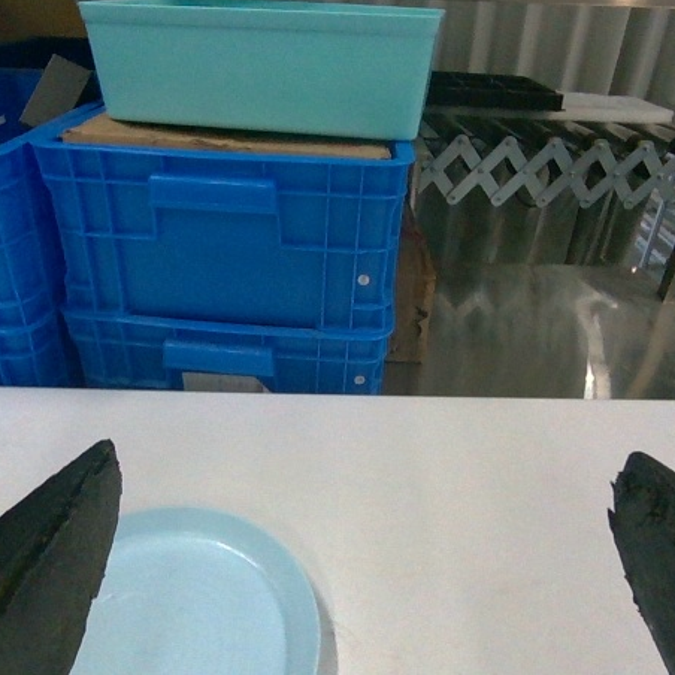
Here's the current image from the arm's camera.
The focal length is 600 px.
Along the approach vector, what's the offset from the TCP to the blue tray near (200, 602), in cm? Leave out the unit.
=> 14.9
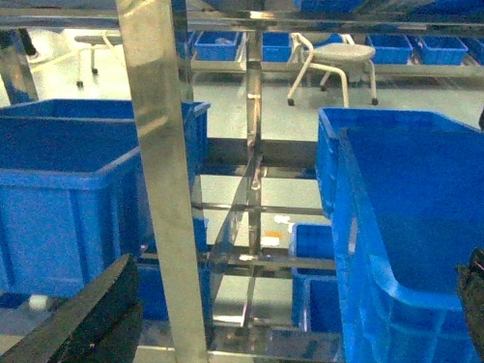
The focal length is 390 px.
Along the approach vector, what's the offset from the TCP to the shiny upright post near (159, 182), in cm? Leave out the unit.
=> 20.8
